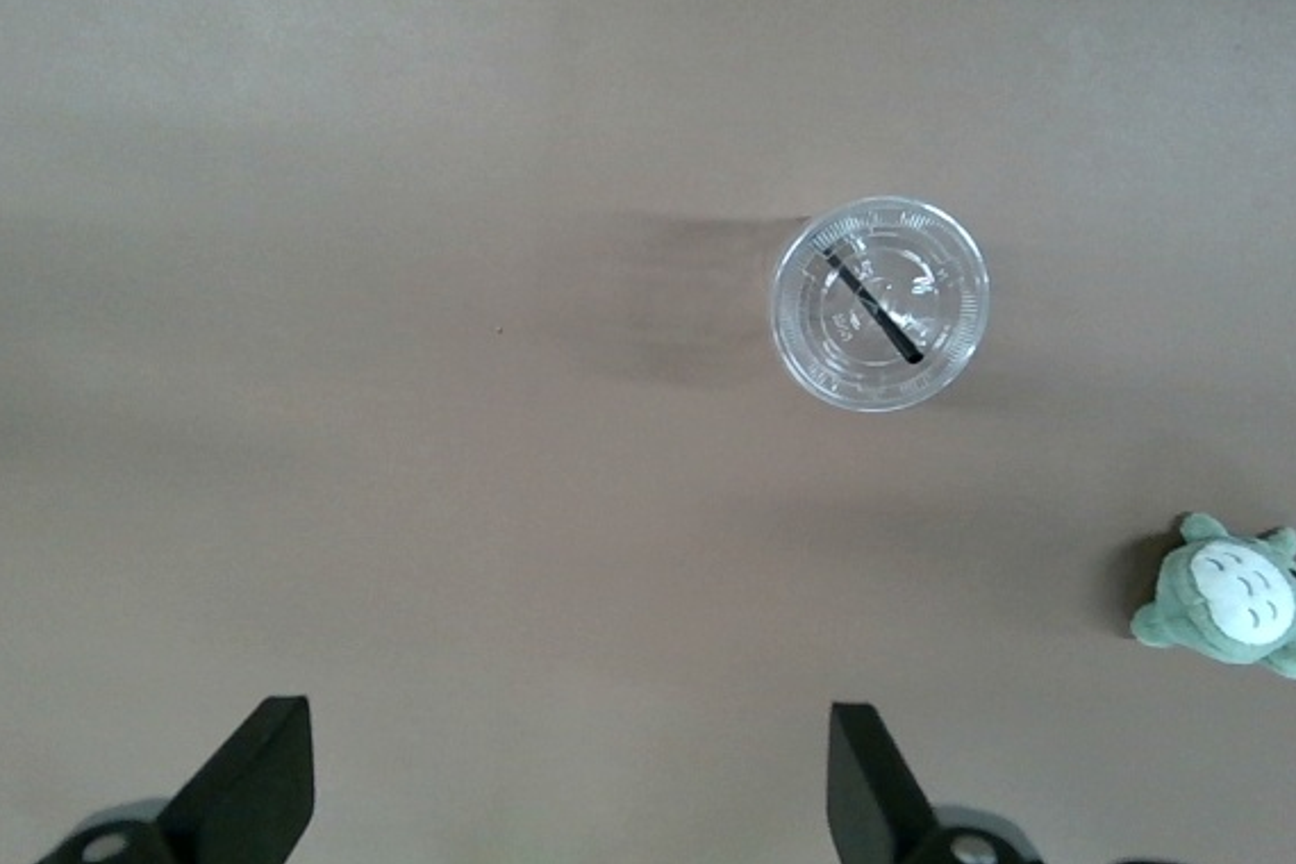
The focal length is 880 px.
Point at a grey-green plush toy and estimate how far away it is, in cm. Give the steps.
Location: (1235, 599)
Edge pixels: (1219, 661), (1247, 539)
Size in pixels = √((1247 - 1219)² + (661 - 539)²) = 125 px
Physical size ≈ 7.8 cm
Distance = focal length · physical size / size in pixels = 880 · 7.8 / 125 = 54.9 cm
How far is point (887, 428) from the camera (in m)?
0.561
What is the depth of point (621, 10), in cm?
49.6
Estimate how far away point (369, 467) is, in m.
0.573
